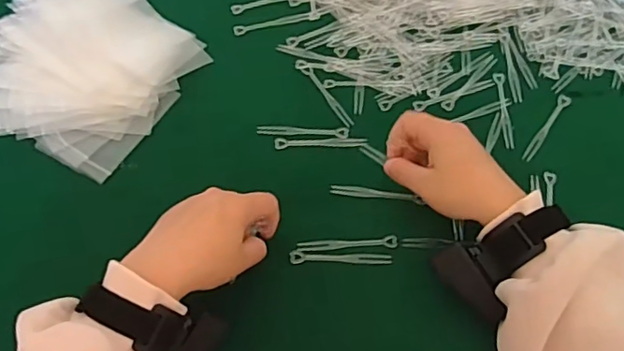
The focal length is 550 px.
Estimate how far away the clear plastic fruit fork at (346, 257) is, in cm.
48.8
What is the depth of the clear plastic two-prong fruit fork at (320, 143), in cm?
53.3
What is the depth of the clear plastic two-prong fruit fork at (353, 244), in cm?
49.2
